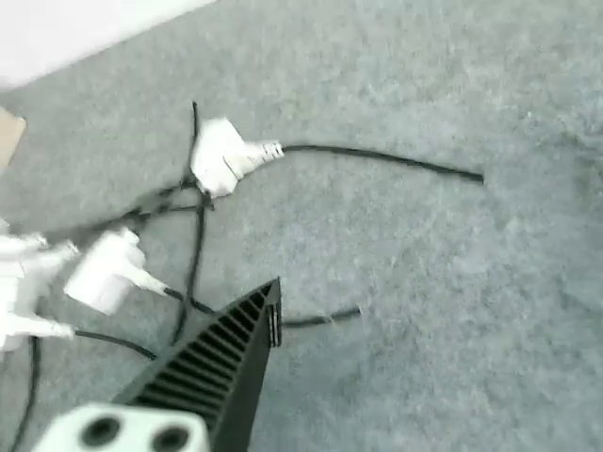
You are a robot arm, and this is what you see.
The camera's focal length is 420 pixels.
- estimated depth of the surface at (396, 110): 26.7 centimeters
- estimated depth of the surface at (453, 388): 19.5 centimeters
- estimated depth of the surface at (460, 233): 22.2 centimeters
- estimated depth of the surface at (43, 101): 40.4 centimeters
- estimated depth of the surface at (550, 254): 20.4 centimeters
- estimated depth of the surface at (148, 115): 34.4 centimeters
